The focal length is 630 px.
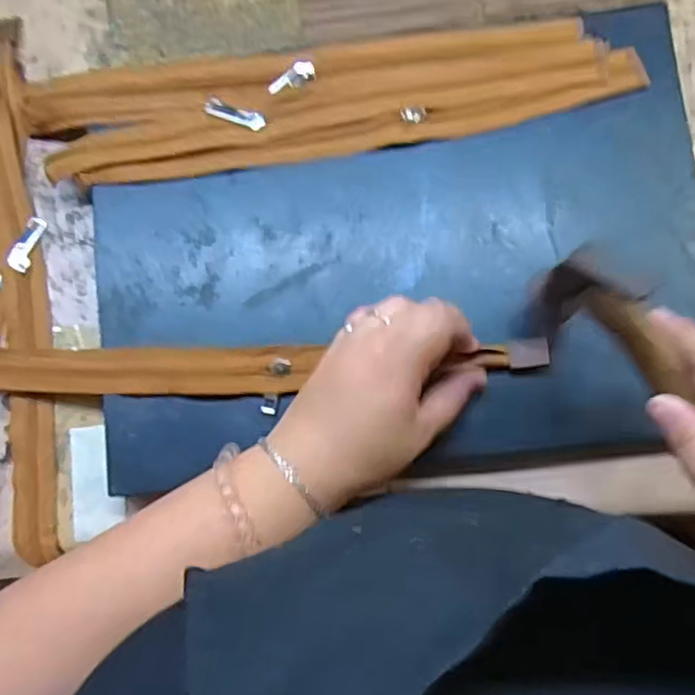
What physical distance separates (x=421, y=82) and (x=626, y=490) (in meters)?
0.304

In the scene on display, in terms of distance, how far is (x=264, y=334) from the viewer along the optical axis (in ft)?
1.364

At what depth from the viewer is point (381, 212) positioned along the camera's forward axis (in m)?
0.430

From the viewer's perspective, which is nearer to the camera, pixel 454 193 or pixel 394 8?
pixel 454 193

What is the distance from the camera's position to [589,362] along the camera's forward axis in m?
0.389

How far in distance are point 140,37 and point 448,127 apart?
0.791ft

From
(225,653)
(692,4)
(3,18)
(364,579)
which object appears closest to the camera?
(225,653)

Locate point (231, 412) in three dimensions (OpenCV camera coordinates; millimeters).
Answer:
(-74, 43, 407)

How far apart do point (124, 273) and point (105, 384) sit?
3.00 inches

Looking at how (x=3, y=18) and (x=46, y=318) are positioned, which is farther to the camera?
(x=3, y=18)

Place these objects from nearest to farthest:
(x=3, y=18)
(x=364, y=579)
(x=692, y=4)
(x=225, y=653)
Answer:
(x=225, y=653), (x=364, y=579), (x=692, y=4), (x=3, y=18)

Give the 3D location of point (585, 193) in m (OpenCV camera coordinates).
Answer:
(0.160, -0.102, 0.419)

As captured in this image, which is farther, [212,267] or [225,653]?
[212,267]

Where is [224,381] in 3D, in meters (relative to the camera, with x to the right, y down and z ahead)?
(-0.079, 0.023, 0.412)

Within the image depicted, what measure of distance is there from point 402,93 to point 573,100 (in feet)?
0.379

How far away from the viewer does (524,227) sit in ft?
1.367

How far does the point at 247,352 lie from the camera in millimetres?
415

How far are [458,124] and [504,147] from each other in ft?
0.115

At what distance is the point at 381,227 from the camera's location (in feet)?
1.405

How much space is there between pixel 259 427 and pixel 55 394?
0.152 meters

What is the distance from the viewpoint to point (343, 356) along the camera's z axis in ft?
1.163

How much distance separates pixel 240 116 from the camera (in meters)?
0.449

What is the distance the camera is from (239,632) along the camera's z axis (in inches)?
8.04
